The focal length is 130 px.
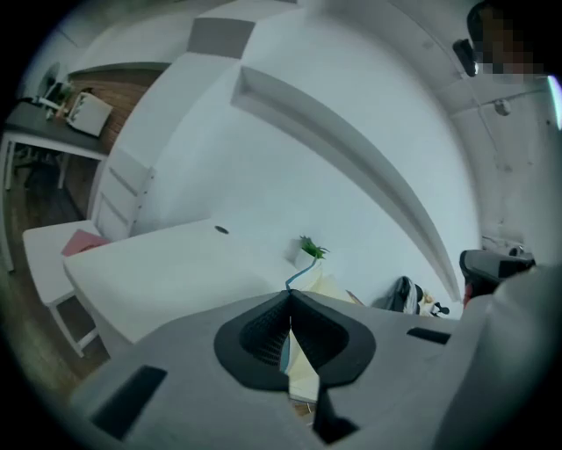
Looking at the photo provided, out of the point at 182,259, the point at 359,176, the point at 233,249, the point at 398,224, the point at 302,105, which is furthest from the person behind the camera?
the point at 398,224

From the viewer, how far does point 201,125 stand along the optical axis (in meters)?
0.48

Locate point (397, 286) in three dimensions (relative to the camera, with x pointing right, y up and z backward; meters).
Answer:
(0.929, -0.503, -0.850)

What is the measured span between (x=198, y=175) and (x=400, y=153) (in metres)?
1.12

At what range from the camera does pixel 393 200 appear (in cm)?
77.2

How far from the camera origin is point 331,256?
749 mm

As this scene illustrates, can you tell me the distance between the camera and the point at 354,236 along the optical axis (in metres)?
0.76

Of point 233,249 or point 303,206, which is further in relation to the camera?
point 303,206

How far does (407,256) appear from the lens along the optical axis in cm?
85.8

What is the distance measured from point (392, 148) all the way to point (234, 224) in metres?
0.95

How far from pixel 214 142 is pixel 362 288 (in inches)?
50.90

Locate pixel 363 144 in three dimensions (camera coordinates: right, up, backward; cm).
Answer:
(41.2, 42.8, -57.9)

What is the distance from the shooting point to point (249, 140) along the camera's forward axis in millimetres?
603

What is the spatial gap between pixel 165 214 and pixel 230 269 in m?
0.57

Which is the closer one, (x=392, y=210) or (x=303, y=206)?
(x=303, y=206)

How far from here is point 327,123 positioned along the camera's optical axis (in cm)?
58.1

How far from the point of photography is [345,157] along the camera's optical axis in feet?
2.25

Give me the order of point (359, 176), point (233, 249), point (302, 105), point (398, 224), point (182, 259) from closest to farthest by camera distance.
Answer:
point (182, 259) < point (233, 249) < point (302, 105) < point (359, 176) < point (398, 224)

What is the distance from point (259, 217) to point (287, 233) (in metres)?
0.17

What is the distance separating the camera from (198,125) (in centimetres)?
46.0

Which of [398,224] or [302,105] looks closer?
[302,105]

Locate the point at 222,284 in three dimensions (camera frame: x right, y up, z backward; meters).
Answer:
(-0.149, -0.141, -0.285)

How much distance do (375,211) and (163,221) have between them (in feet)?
4.15
